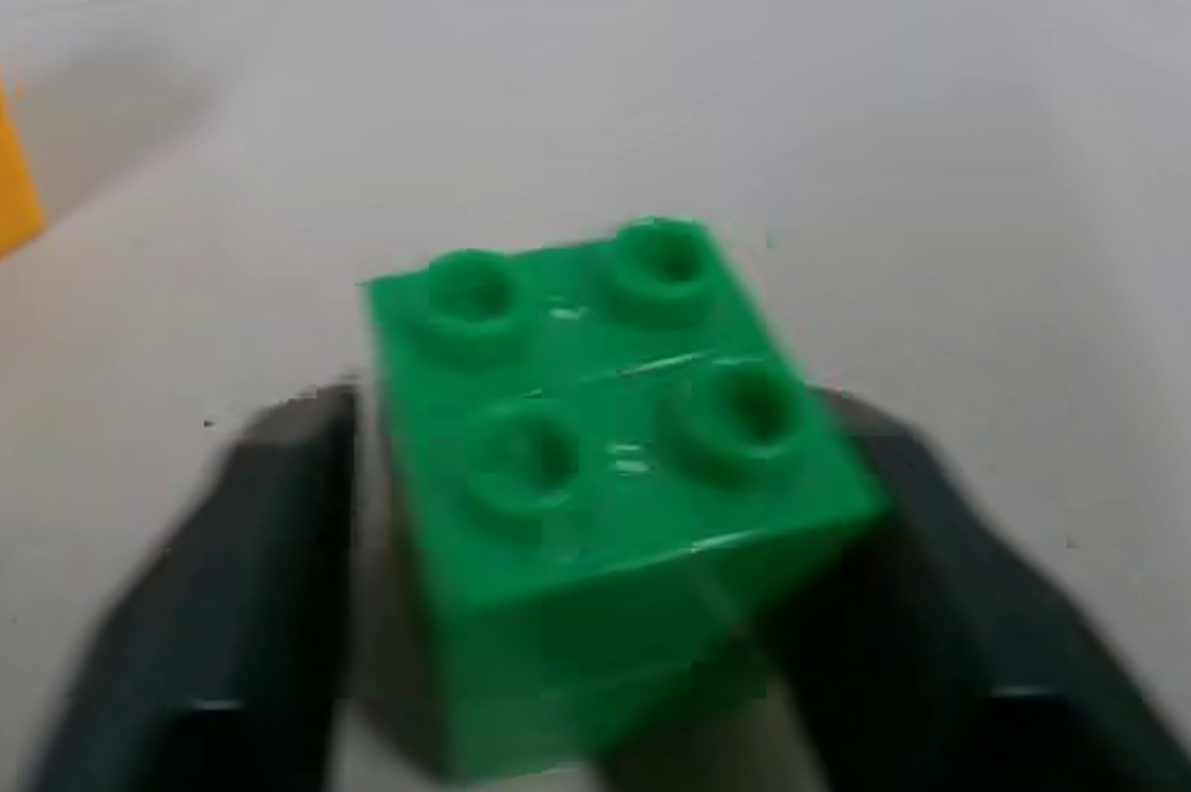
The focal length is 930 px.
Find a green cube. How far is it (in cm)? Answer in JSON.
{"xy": [620, 472], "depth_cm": 6.9}
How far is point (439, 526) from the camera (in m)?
0.067
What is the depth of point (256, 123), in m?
0.152
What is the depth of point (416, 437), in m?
0.074
